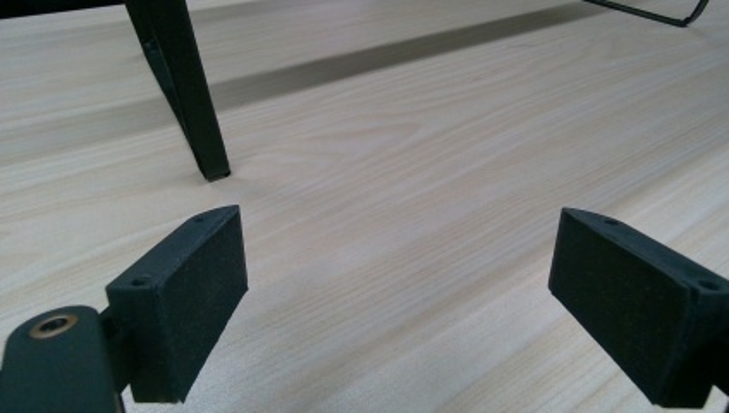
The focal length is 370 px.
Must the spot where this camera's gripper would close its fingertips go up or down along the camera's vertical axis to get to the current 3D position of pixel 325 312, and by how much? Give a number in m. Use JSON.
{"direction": "down", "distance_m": 0.043}

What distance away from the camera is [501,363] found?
16.2cm

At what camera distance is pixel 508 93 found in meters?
0.343

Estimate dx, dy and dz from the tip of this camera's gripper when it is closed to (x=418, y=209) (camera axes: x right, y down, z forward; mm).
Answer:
(24, -6, 119)

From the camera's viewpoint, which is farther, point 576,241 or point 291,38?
point 291,38

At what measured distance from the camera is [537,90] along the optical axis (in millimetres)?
349

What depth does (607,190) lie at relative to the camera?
247 millimetres

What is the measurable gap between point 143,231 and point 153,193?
0.034 meters

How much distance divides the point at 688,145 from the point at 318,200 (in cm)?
28.6

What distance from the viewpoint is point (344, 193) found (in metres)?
0.243

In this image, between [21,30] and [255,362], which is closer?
[255,362]

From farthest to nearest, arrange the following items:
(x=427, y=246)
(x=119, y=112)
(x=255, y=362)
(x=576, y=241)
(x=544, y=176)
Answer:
(x=119, y=112)
(x=544, y=176)
(x=427, y=246)
(x=255, y=362)
(x=576, y=241)

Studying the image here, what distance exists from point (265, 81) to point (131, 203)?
0.180m

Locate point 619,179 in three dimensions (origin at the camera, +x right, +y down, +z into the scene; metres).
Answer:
(0.175, -0.019, 0.254)

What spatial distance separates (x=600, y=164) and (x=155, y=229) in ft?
0.983

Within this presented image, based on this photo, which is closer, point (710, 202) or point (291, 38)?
point (710, 202)

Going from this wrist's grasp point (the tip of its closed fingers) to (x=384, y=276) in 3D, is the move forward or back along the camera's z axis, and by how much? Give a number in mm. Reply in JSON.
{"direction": "forward", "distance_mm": 83}

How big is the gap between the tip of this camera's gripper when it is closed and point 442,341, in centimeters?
8.2

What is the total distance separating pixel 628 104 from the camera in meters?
0.332

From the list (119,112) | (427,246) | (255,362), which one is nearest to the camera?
(255,362)

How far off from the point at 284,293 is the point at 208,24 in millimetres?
433

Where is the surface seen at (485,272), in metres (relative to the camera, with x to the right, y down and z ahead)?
(0.064, 0.035, 0.198)

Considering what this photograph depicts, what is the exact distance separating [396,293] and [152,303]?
5.42 inches

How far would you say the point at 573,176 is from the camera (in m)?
0.257

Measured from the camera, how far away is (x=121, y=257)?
0.202 metres

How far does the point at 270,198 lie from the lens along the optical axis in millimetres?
238

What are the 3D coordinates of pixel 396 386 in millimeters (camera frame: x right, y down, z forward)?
(13, 75, 155)
